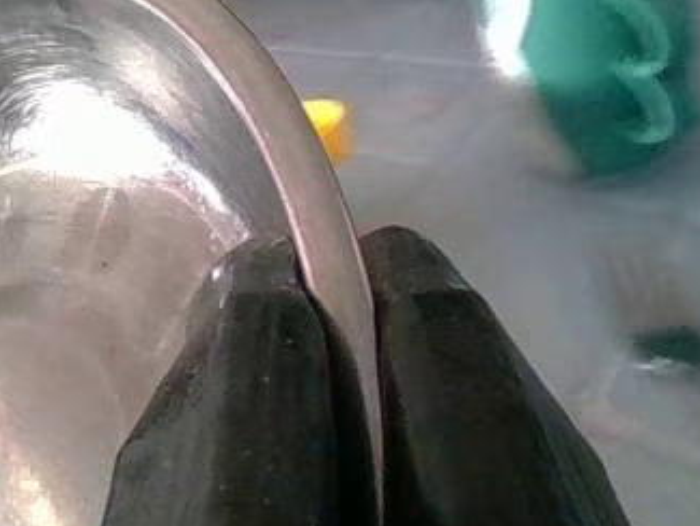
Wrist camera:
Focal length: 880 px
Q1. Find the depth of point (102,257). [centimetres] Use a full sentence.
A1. Along the camera's viewing axis, point (102,257) is 14.4 cm out.

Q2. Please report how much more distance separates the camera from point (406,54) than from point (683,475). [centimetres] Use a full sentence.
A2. The distance from the camera to point (406,54) minus the distance to point (683,475) comes out to 29.7 cm.

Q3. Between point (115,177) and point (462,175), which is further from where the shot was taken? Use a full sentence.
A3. Given point (462,175) and point (115,177), the farther one from the lens is point (462,175).

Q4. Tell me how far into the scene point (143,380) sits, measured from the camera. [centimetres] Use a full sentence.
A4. Point (143,380) sits 13.0 cm from the camera.

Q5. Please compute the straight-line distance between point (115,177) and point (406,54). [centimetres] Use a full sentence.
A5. The actual distance between point (115,177) and point (406,54) is close to 41.0 cm.

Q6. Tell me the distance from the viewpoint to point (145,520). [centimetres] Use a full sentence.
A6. The distance from the camera to point (145,520) is 6.0 cm.

